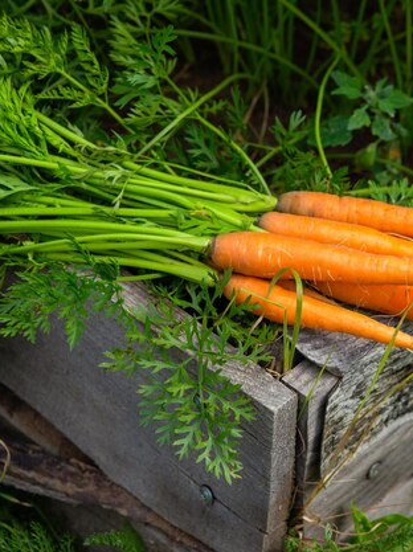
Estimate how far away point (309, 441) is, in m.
0.805
